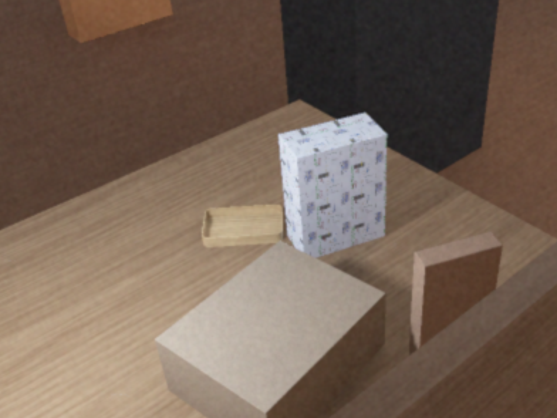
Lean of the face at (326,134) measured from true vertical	90°
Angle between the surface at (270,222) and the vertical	90°
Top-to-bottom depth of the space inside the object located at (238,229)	1.7 cm
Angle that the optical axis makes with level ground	37°
